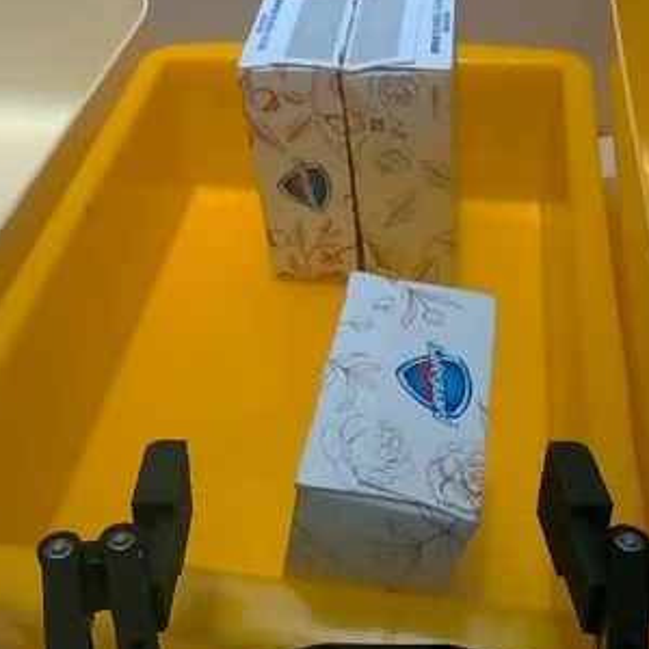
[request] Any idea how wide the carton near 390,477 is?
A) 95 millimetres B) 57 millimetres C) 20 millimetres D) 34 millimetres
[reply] D
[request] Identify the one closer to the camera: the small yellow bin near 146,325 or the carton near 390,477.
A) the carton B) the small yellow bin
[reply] A
